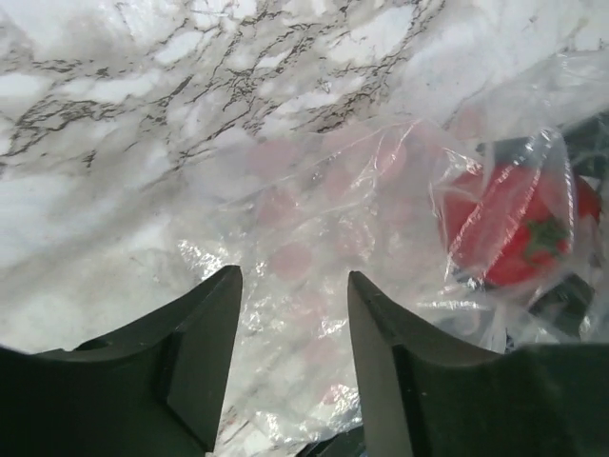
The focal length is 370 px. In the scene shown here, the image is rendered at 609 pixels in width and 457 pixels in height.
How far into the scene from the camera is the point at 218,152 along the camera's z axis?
0.192 m

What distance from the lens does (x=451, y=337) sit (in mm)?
82

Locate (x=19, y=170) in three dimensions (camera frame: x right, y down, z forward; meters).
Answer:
(-0.113, -0.024, 0.145)

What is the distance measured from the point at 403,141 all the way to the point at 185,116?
160 millimetres

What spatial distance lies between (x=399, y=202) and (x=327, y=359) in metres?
0.136

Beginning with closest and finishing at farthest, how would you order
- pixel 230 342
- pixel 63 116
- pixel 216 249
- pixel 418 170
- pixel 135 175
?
pixel 230 342
pixel 63 116
pixel 135 175
pixel 216 249
pixel 418 170

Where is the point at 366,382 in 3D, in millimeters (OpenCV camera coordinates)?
(16, 40, 100)

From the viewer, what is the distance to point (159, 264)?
192mm

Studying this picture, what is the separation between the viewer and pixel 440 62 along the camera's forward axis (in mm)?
272

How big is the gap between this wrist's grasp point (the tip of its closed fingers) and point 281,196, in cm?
8.6

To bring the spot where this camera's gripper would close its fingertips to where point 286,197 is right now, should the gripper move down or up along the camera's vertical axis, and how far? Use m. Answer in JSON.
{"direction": "up", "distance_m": 0.040}

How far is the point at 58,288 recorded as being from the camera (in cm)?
16.7

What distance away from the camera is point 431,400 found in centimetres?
5.1

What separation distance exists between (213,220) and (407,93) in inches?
6.46

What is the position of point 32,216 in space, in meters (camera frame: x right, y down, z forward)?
(-0.113, -0.007, 0.152)

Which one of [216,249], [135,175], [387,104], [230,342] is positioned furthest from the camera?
[387,104]

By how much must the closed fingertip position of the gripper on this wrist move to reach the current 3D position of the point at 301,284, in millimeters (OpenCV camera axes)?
(2, 16, 104)

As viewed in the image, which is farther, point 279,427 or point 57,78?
point 279,427

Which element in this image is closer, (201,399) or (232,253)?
(201,399)

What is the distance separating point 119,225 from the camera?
0.571 ft

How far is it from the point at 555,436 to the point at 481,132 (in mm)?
340

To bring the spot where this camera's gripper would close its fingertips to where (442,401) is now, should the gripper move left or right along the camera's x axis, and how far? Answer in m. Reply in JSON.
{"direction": "right", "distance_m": 0.025}

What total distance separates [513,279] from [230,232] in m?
0.159

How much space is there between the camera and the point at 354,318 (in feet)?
0.418

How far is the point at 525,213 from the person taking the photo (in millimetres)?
190

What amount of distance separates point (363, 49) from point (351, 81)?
0.81 inches

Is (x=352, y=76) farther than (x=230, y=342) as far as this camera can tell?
Yes
